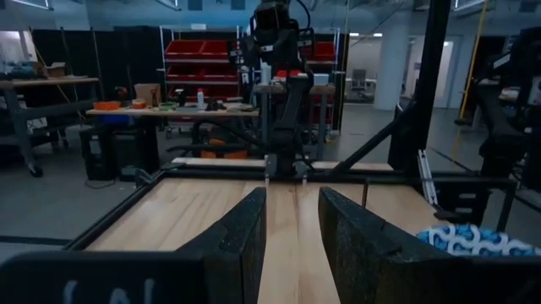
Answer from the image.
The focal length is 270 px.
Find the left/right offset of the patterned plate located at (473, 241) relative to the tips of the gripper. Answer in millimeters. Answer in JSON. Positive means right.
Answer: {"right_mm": 240}
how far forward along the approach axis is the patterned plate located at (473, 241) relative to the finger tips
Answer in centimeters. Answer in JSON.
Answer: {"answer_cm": 18.4}
